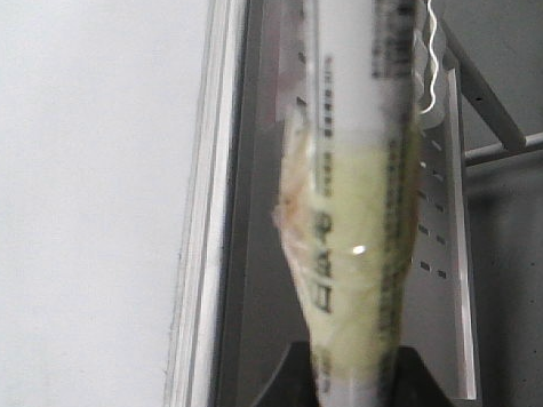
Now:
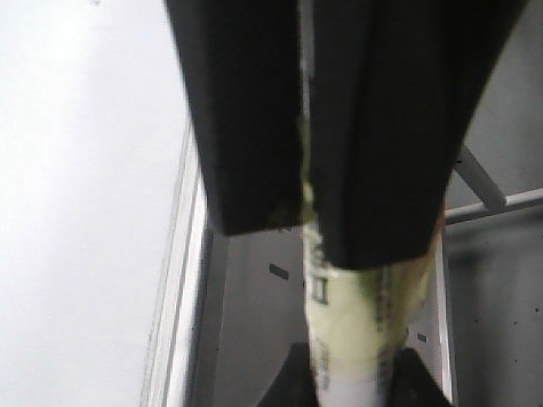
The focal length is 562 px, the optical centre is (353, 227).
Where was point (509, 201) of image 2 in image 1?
[528, 141]
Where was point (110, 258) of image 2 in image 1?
[135, 178]
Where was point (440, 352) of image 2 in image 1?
[460, 289]
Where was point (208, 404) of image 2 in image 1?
[239, 324]
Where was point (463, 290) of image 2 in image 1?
[480, 233]
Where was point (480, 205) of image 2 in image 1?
[499, 145]
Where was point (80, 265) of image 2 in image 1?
[105, 185]
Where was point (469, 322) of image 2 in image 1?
[485, 265]
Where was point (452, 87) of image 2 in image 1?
moved
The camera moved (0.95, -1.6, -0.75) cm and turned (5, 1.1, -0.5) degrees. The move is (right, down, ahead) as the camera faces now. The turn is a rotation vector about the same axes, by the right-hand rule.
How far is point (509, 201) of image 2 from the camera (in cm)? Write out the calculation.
Same point in image 1: (528, 141)
Lens distortion: small
Without the rotation = (528, 141) rotated by (-5, -1.1, 0.5) degrees = (515, 192)
Parallax in y = 192 - 201 = -9 px, too small to triangulate
Depth by eye: about 105.1 cm
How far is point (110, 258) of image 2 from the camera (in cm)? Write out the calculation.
Same point in image 1: (135, 178)
Lens distortion: small
Without the rotation = (135, 178) rotated by (-5, -1.1, 0.5) degrees = (124, 225)
Parallax in y = 225 - 258 = -33 px
Pixels from centre = 225 - 227 = -2 px
Depth = (focal length * move down - pixels from centre * move ahead) / parallax = (562 * (-1.6) - (-2) * (-0.75)) / (-33) = (-899.2 - 1.5) / (-33) = -900.7 / (-33) = 27.3 cm
